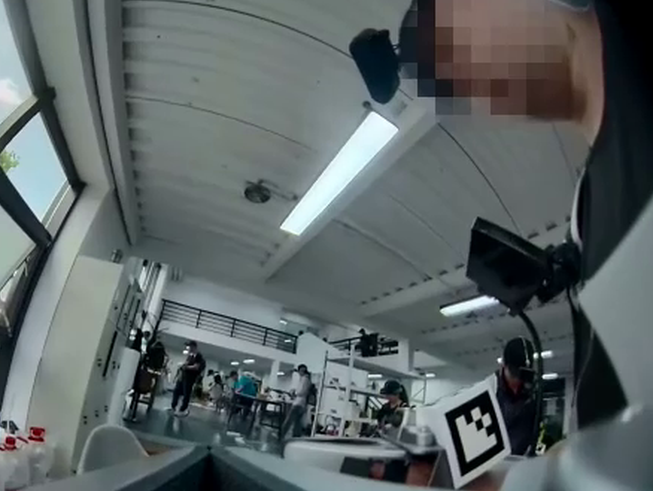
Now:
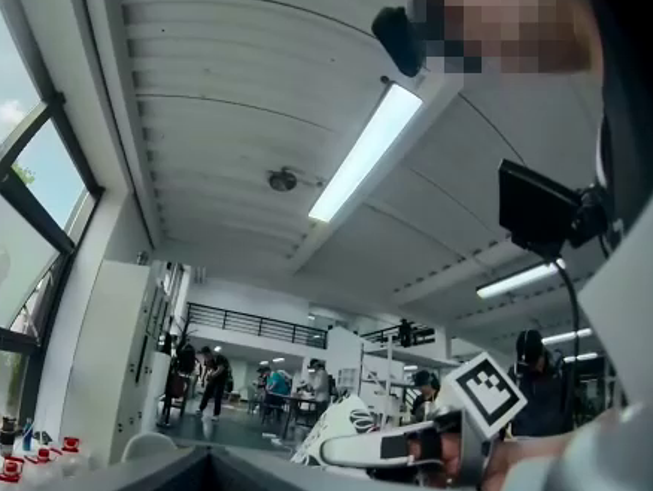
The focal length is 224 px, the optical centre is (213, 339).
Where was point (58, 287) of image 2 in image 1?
[32, 278]
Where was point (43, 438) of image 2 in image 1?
[10, 426]
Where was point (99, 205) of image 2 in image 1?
[79, 199]
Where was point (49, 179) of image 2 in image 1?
[32, 171]
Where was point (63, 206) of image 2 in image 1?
[43, 198]
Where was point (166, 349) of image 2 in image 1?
[136, 345]
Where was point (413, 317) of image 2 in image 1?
[378, 329]
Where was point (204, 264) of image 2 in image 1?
[181, 264]
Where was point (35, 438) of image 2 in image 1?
[2, 426]
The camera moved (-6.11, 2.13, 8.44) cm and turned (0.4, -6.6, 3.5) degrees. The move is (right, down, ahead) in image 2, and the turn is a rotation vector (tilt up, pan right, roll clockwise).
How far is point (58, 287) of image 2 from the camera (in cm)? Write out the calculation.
Match in image 1: (32, 278)
Lens distortion: too large to triangulate
Depth by eye ≈ 153.2 cm
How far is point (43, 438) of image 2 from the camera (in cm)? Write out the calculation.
Match in image 1: (10, 426)
Lens distortion: too large to triangulate
Depth by eye ≈ 131.9 cm
